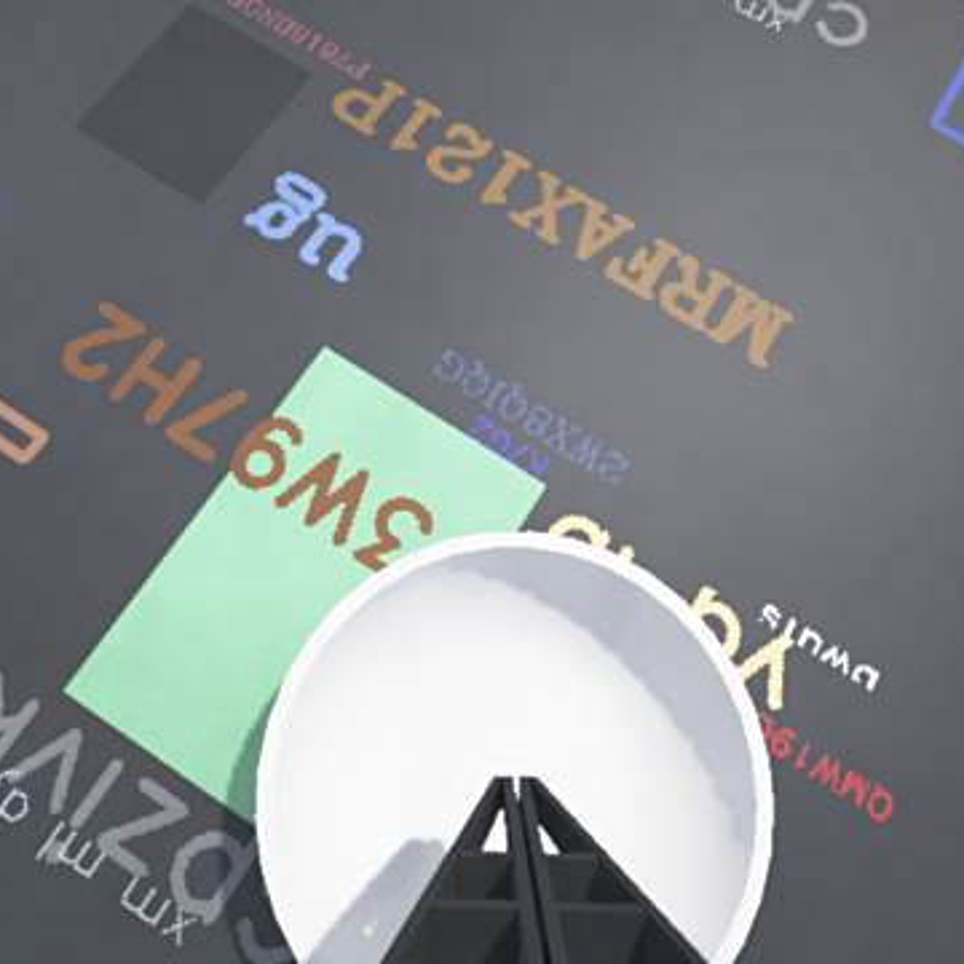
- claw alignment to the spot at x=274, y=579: 2in left / 1in up.
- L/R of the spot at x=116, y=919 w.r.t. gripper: Left.
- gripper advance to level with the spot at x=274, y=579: 2in.
